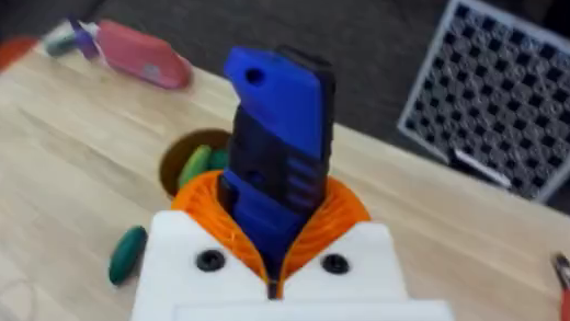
(1) Depth estimate for the surface at x=322, y=44, please.
(A) 72 cm
(B) 40 cm
(C) 128 cm
(D) 230 cm
Solution: (D) 230 cm
(2) Report the depth value at the surface at x=561, y=106.
(A) 84 cm
(B) 138 cm
Solution: (B) 138 cm
(3) Which is nearer to us in this shot, the surface at x=394, y=206 or the surface at x=289, y=197?
(A) the surface at x=394, y=206
(B) the surface at x=289, y=197
Solution: (B) the surface at x=289, y=197
(4) The surface at x=53, y=248 — depth?
(A) 64 cm
(B) 43 cm
(C) 94 cm
Solution: (A) 64 cm
(5) Is the surface at x=204, y=278 nearer to the point the photo was taken from than the surface at x=306, y=107?
(A) Yes
(B) No
Solution: (A) Yes
